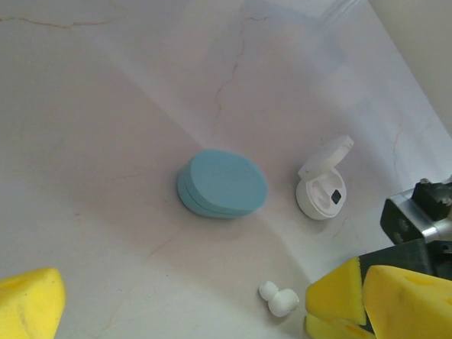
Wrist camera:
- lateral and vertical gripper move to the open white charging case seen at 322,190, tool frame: Right 3.6 in; down 2.0 in
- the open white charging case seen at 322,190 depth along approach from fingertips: 5.8 in
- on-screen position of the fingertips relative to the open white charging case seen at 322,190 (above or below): Below
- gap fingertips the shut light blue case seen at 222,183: 3.7 in
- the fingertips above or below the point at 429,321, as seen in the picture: Above
